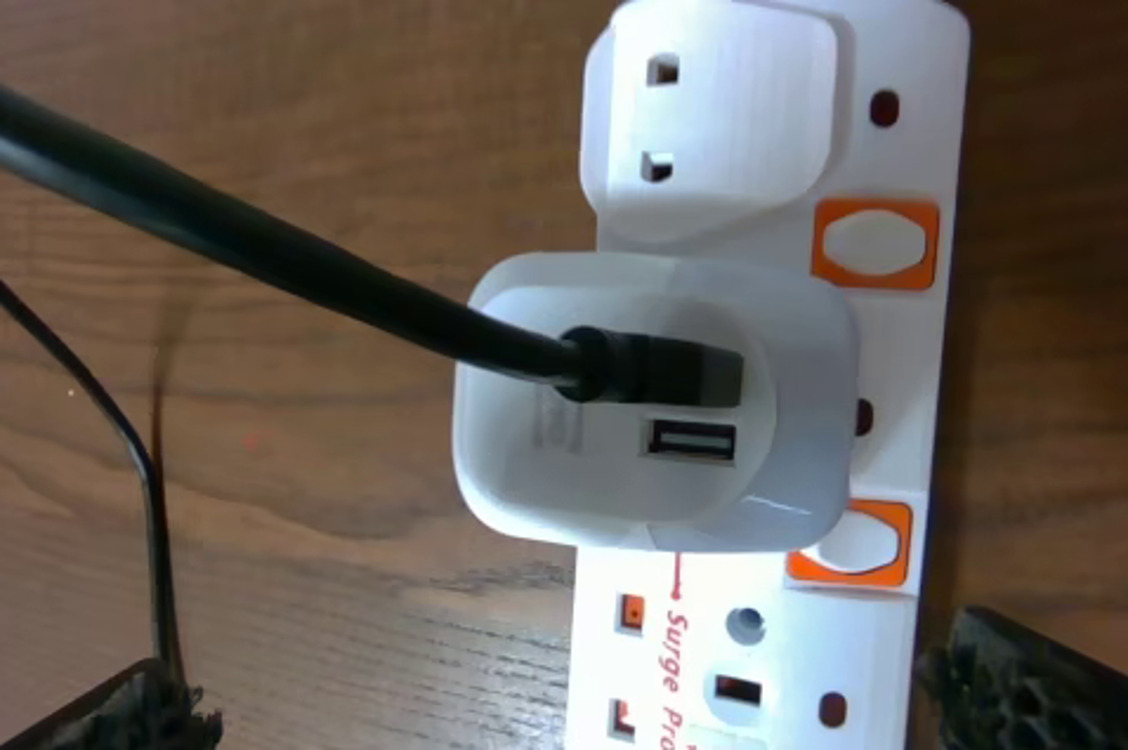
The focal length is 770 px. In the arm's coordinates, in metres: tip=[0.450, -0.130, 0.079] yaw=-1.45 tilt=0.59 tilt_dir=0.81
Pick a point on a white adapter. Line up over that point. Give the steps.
White adapter: at (624, 475)
Going straight down, the gripper lands at: (661, 601)
Offset right in the image ~ 0.002 m
Offset up in the image ~ 0.027 m
Image right, in the arm's axes = (cos(yaw), sin(yaw)) = (cos(-1.45), sin(-1.45)) = (0.121, -0.993)
Image up, in the arm's axes = (-sin(yaw), cos(yaw)) = (0.993, 0.121)
Move = offset right * image right + offset up * image up = 0.002 * (0.121, -0.993) + 0.027 * (0.993, 0.121) = (0.027, 0.001) m
Goal = tip + move = (0.450, -0.130) + (0.027, 0.001) = (0.477, -0.129) m
Distance to move = sqrt(0.027**2 + 0.001**2) = 0.027 m
Lined up before the move (within 0.02 m)? 0.027 >= 0.02, so no
